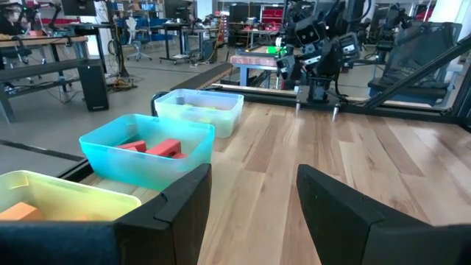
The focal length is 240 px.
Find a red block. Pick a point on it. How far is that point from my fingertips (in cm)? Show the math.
Where the fingertips would meet: pixel (259, 176), depth ≈ 11.0 cm
Red block: pixel (167, 148), depth ≈ 41.0 cm
Ahead = object depth - fingertip depth = 41.0 - 11.0 = 30.0 cm
Right of the fingertips ≈ -13.0 cm
Down from the fingertips ≈ 0.4 cm
Straight-line distance = sqrt(ahead^2 + right^2 + down^2) = sqrt(30.0^2 + (-13.0)^2 + 0.4^2) = 32.7 cm
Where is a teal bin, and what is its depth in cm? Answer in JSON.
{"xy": [143, 169], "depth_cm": 33.8}
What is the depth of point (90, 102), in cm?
315.0
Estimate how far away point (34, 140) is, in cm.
235.8
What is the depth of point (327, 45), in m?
0.543
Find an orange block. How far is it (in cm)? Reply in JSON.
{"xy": [22, 212], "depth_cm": 26.6}
